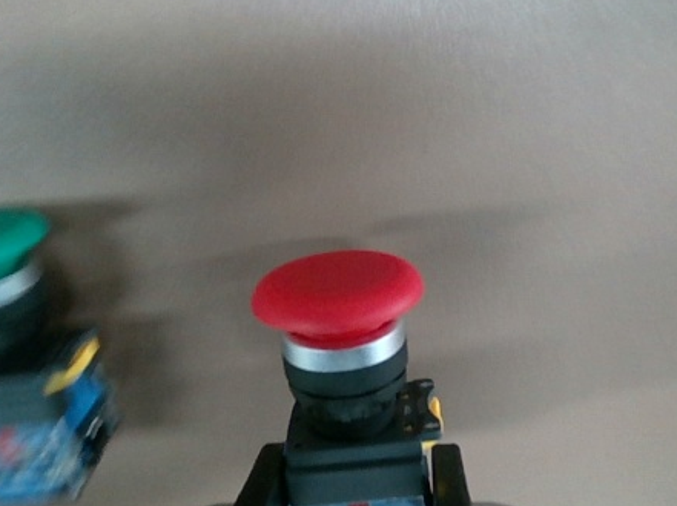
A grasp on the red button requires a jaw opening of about 0.038 meters.
